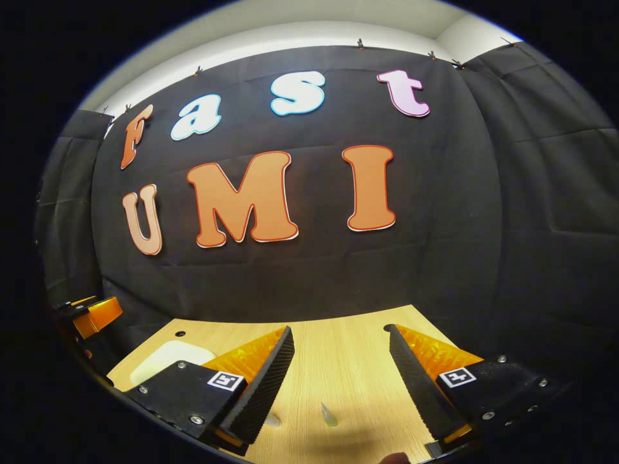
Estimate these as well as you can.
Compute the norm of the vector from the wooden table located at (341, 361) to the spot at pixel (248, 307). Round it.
42 cm

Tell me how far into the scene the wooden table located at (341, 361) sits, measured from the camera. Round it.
47 cm

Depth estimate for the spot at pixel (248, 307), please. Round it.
74 cm

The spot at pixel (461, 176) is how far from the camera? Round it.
56 cm

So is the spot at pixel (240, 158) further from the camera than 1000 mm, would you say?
no

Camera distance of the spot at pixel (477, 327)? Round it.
54 cm

